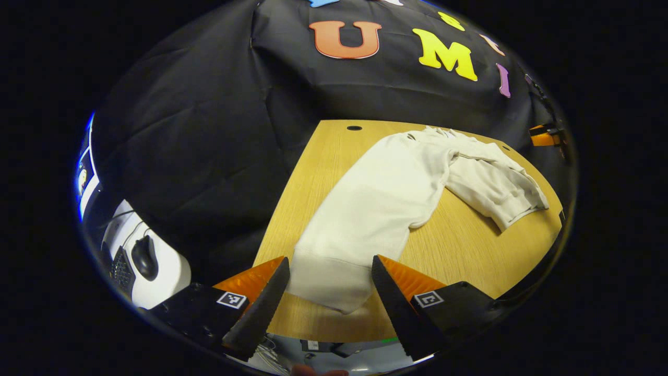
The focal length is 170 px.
### Looking at this photo, what's the depth of point column 381, row 268, in centimetres?
12.2 centimeters

### Relative to point column 415, row 162, how far back does point column 276, row 194 sit, in centimetres?
50.6 centimeters

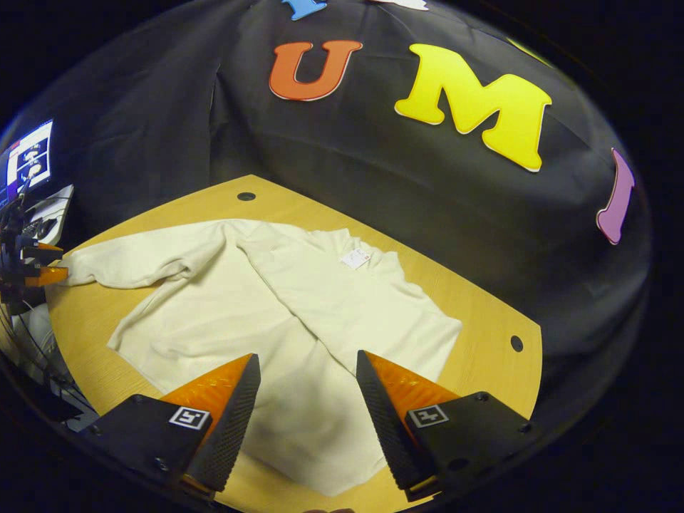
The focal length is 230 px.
### Looking at this photo, what's the depth of point column 282, row 418, in centimetres?
19.3 centimeters

### Relative to the cream long-sleeved garment @ column 209, row 313, how far back does point column 437, row 148 sit, in centimetres?
15.1 centimeters

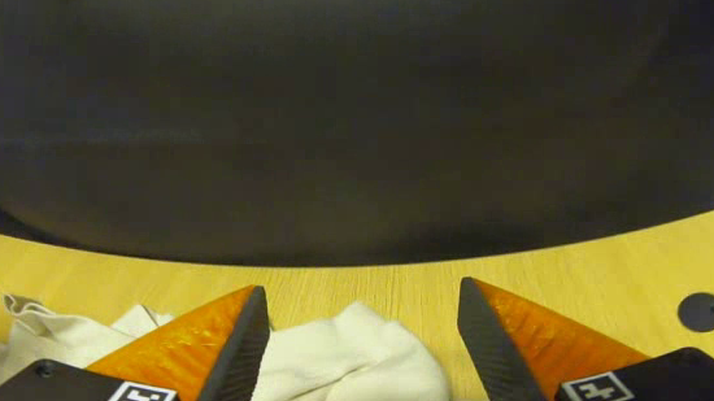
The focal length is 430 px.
### Looking at this photo, what's the depth of the table @ column 565, row 277, in centimetres?
35.8 centimeters

### Relative to point column 509, row 358, how far back does point column 331, row 130 sit, in centimetres?
22.5 centimeters

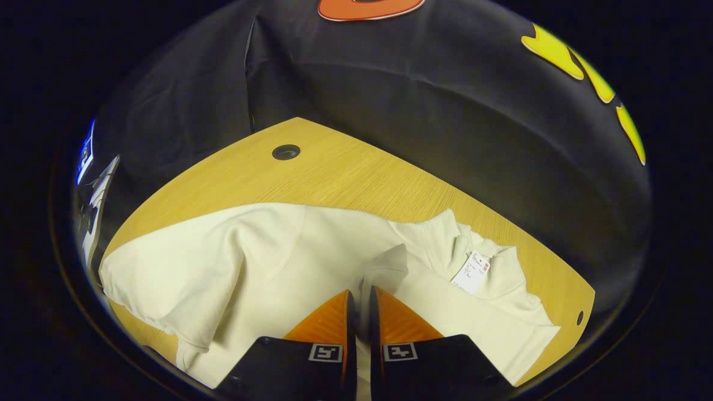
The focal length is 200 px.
### Looking at this photo, what's the depth of the cloth @ column 386, row 266, in centimetres?
16.9 centimeters

### Relative to point column 209, row 292, how far back does point column 425, row 242 sit, in centimetres?
9.6 centimeters

